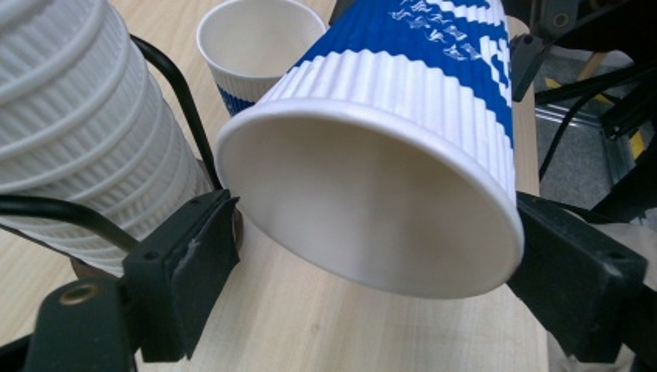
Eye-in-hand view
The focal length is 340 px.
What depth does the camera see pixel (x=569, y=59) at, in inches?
About 52.6 inches
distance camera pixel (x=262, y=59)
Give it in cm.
About 25.5 centimeters
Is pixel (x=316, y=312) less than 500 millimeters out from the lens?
Yes
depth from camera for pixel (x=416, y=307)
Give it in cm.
About 22.4 centimeters
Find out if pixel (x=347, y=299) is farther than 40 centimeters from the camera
No
